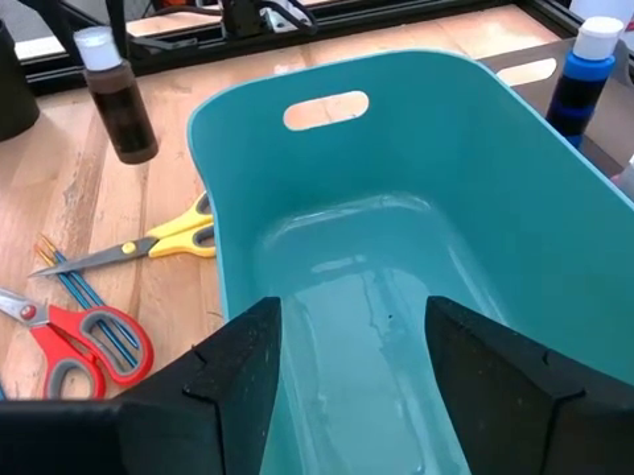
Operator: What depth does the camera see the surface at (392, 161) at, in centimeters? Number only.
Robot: 33.3
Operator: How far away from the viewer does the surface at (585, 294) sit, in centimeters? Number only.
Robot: 21.7
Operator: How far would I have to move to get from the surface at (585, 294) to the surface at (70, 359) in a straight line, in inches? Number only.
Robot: 12.3
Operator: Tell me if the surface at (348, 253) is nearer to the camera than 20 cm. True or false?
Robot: false
